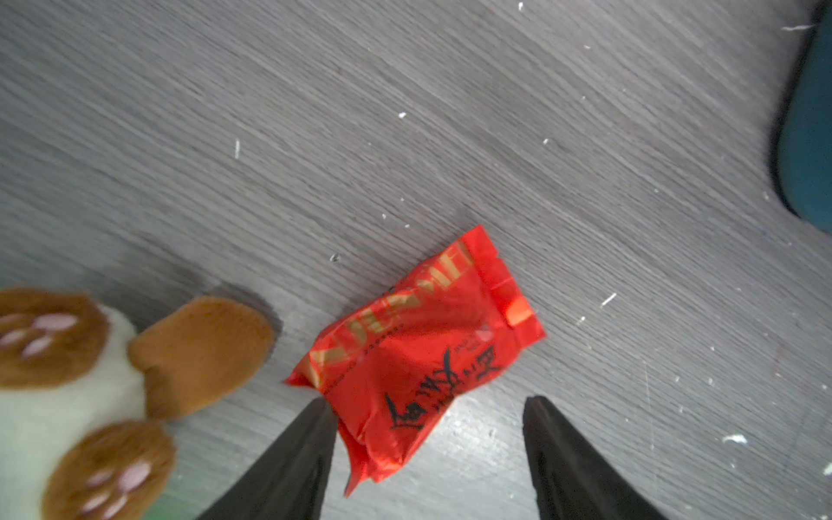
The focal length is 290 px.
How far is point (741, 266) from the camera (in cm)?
15.8
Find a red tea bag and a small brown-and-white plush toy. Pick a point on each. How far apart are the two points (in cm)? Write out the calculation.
Red tea bag: pixel (446, 331), depth ≈ 10.9 cm
Small brown-and-white plush toy: pixel (93, 383), depth ≈ 9.1 cm
Offset in the image plane ≈ 11.3 cm
Depth offset = 10.9 - 9.1 = 1.8 cm
Straight-line distance = √(offset in the image plane² + depth offset²) = √(11.3² + 1.8²) = 11.4 cm
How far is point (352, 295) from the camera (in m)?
0.13
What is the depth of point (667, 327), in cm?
15.3
